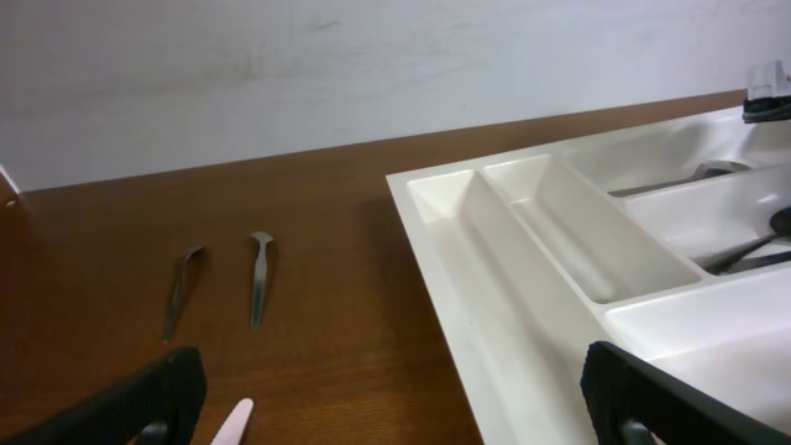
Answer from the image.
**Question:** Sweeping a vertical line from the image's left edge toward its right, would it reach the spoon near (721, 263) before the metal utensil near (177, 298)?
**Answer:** no

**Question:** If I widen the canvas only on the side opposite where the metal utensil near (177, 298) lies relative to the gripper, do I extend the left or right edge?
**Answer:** right

